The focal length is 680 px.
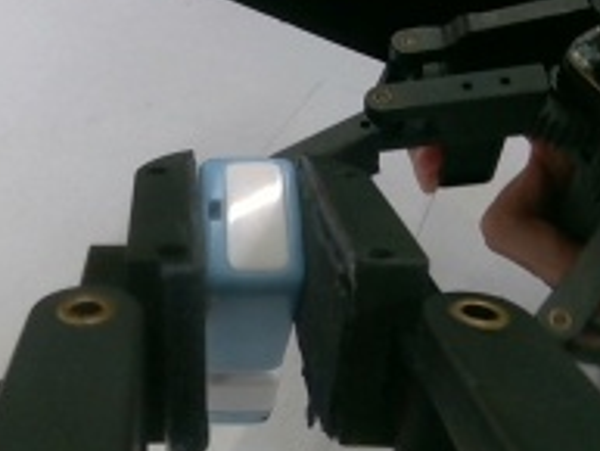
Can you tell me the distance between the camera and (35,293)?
256 millimetres

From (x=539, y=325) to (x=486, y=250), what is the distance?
0.970 feet

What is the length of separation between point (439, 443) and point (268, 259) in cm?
3.7

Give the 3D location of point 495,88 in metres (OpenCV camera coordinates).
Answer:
(0.053, -0.038, 0.202)

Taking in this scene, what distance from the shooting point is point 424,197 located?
38.8 cm

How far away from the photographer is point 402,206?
1.226 feet

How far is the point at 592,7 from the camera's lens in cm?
21.1

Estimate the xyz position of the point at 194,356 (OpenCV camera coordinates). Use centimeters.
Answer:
(-1.4, 1.7, 8.8)

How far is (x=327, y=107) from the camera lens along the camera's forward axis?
0.430 meters

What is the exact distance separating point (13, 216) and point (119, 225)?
0.046m

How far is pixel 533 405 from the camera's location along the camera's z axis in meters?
0.067

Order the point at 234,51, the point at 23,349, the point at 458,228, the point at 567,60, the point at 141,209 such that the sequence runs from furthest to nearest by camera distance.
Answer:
1. the point at 234,51
2. the point at 458,228
3. the point at 567,60
4. the point at 141,209
5. the point at 23,349

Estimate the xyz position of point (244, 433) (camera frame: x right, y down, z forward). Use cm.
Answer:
(-2.0, 7.6, 24.0)

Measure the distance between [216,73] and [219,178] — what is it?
325mm

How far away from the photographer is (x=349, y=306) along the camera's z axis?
87mm

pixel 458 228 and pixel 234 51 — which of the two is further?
pixel 234 51

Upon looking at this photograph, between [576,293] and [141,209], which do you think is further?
[576,293]

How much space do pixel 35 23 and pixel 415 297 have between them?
385mm

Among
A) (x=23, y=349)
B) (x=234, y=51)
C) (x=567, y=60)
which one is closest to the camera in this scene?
(x=23, y=349)

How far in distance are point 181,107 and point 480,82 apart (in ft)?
0.708

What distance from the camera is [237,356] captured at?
11.5 cm

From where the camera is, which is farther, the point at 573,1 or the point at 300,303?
the point at 573,1

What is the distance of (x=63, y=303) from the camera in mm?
78
